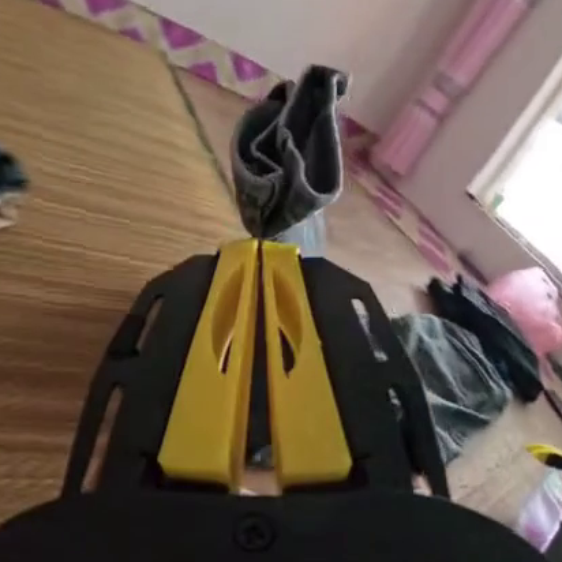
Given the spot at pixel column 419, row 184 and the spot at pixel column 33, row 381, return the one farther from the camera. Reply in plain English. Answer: Between the spot at pixel column 419, row 184 and the spot at pixel column 33, row 381, the greater distance from the camera belongs to the spot at pixel column 419, row 184.
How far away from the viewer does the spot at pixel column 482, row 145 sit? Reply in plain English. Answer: The distance from the camera to the spot at pixel column 482, row 145 is 2.42 meters.
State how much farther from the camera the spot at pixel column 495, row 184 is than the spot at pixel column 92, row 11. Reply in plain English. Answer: The spot at pixel column 495, row 184 is more remote from the camera than the spot at pixel column 92, row 11 by 0.83 meters.
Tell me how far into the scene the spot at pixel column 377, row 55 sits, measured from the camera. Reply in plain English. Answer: The spot at pixel column 377, row 55 sits 2.46 meters from the camera.
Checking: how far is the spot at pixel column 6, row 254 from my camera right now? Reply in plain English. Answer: The distance from the camera to the spot at pixel column 6, row 254 is 0.44 meters.
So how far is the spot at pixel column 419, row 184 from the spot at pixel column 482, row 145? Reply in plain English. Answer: From the spot at pixel column 419, row 184 to the spot at pixel column 482, row 145 it is 0.56 meters.
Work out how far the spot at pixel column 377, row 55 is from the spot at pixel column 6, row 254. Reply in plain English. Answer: Straight-line distance, the spot at pixel column 377, row 55 to the spot at pixel column 6, row 254: 2.81 meters.
